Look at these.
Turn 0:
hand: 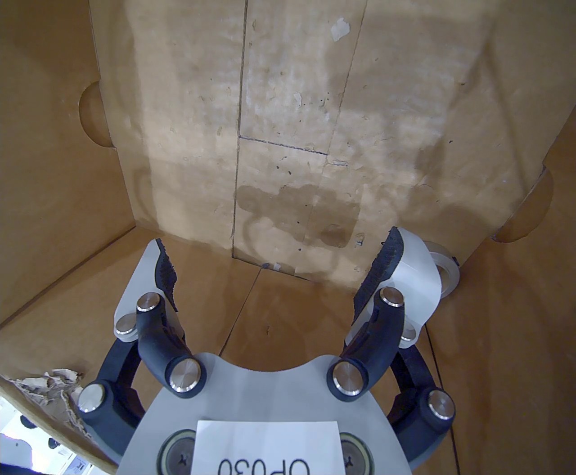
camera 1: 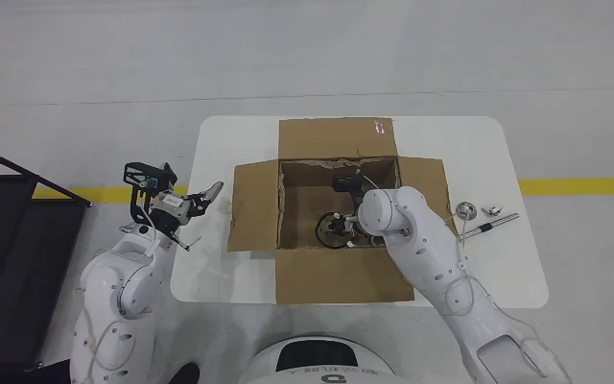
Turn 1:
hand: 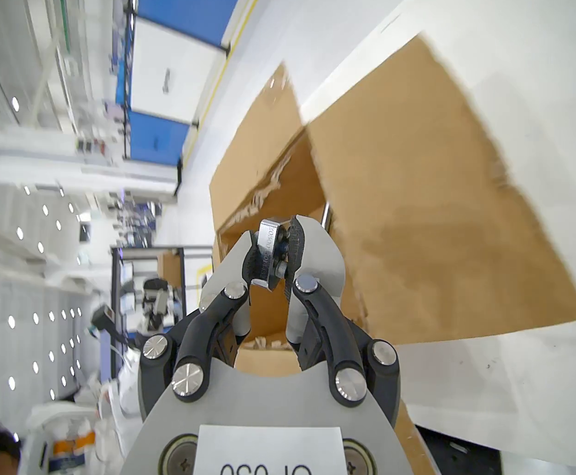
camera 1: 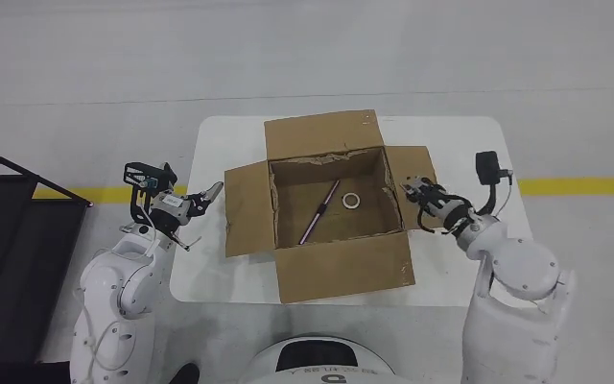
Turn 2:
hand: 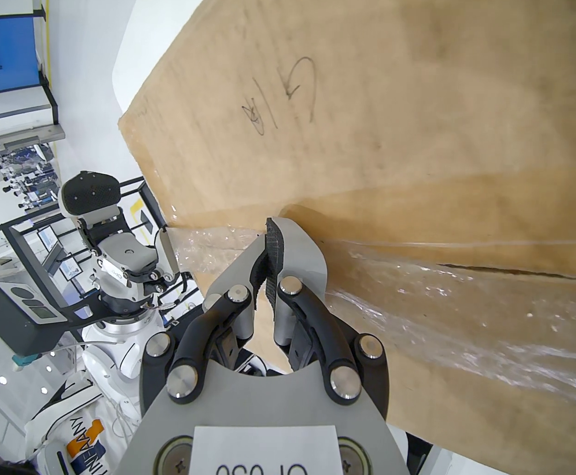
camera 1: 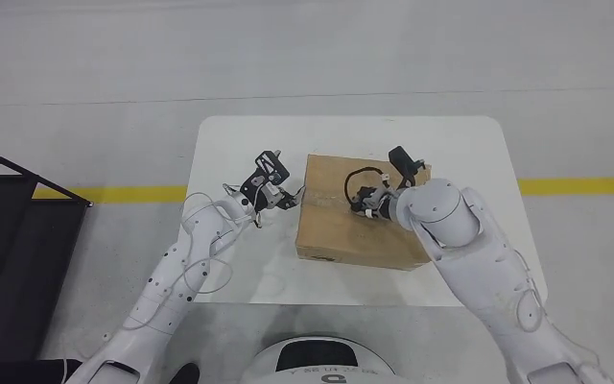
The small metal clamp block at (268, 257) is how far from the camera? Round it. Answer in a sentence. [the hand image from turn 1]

From where the picture was taken, the small metal clamp block at (268, 257) is about 12 centimetres away.

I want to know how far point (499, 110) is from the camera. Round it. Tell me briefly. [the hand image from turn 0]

Point (499, 110) appears at a camera distance of 32 centimetres.

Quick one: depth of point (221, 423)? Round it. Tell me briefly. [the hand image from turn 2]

The z-distance from the camera to point (221, 423) is 6 centimetres.

